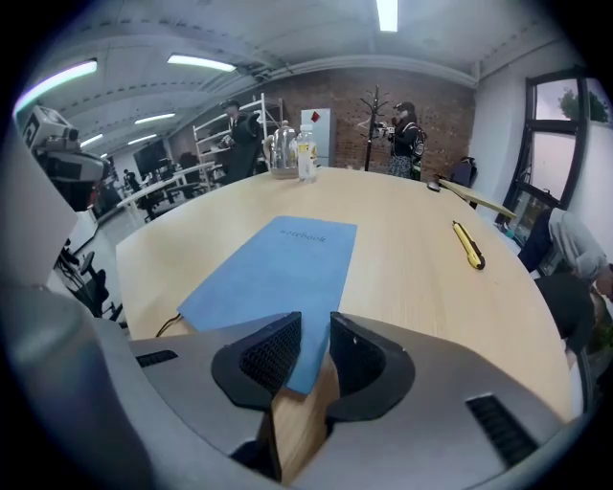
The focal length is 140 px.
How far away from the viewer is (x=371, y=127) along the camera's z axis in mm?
1522

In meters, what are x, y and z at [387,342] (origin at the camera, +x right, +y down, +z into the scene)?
(0.039, 0.052, 0.063)

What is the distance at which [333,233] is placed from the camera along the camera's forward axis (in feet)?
0.758

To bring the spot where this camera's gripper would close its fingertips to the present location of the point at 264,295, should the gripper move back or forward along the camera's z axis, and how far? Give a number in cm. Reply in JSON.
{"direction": "forward", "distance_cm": 3.1}

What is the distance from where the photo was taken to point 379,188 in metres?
0.475

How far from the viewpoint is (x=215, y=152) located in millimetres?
3131

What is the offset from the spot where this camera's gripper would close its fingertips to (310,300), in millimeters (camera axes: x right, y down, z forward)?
(5, 2, 28)

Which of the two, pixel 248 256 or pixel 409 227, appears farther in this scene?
pixel 409 227

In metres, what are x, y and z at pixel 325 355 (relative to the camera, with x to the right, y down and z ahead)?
(0.010, 0.090, 0.099)

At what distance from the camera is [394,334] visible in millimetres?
70

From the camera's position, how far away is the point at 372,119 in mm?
1448

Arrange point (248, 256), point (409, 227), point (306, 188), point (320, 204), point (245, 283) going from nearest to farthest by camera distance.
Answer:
point (245, 283)
point (248, 256)
point (409, 227)
point (320, 204)
point (306, 188)

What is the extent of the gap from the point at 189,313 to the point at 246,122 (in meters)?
0.922

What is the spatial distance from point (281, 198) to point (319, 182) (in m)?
0.205

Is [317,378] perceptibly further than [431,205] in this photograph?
No

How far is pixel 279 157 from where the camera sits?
1.806 feet

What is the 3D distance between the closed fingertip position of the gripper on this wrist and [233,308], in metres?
0.071

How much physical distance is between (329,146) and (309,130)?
2.368 m

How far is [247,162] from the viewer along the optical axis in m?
0.706

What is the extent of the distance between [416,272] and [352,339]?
0.468 feet

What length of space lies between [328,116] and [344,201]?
2629mm

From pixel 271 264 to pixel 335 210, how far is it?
0.197m

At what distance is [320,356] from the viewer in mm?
100

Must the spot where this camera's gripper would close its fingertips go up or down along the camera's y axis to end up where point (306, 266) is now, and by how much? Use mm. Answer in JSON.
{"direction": "up", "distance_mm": 26}

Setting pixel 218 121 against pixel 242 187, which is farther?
pixel 218 121

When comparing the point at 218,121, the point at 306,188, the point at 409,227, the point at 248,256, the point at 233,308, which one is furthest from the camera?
the point at 218,121

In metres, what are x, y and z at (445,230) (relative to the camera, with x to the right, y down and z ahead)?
(0.291, -0.030, 0.249)
